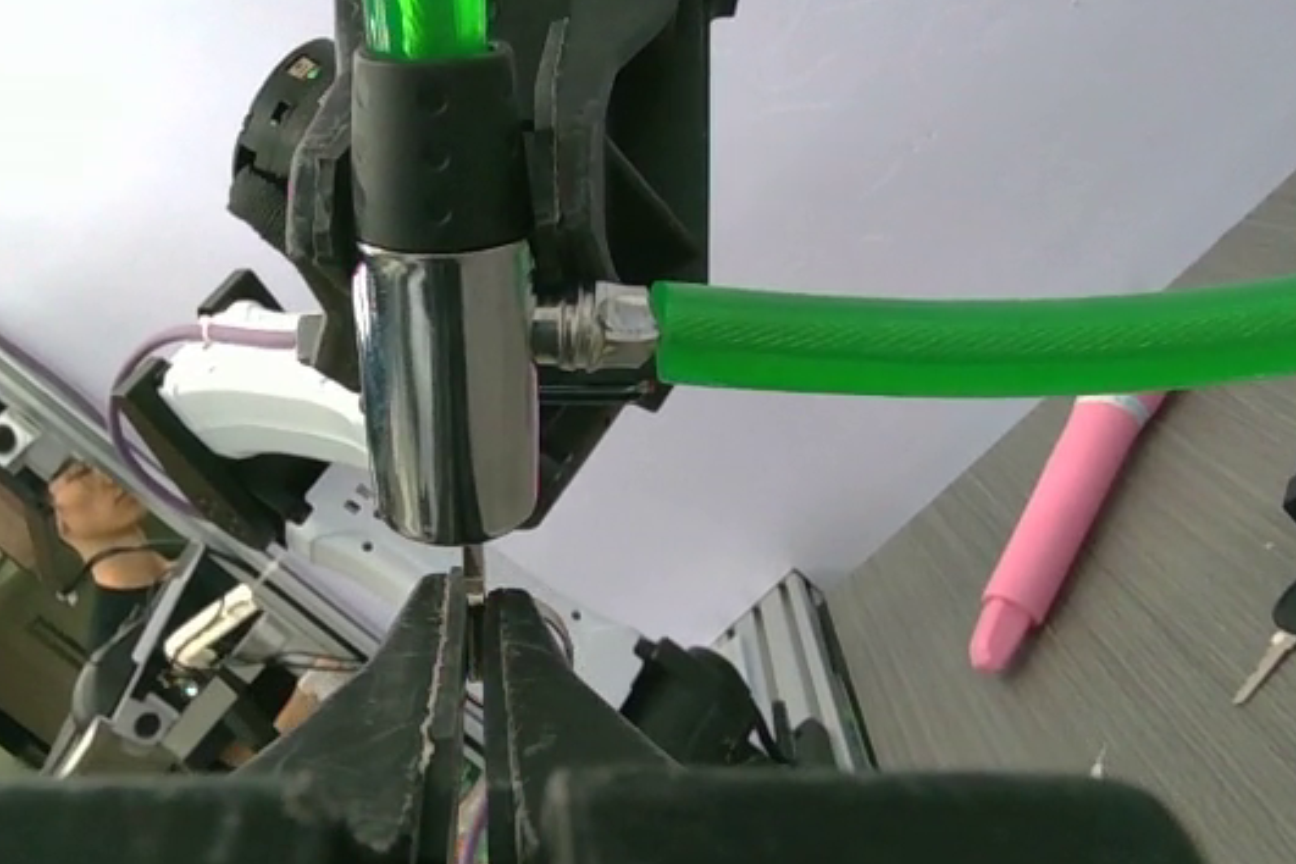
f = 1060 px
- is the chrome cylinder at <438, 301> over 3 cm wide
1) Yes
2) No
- 2
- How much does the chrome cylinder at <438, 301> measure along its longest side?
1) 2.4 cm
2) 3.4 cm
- 2
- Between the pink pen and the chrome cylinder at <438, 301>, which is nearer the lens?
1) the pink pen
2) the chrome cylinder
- 2
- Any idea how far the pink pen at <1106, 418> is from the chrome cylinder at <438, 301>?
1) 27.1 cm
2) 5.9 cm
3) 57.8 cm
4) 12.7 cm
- 3
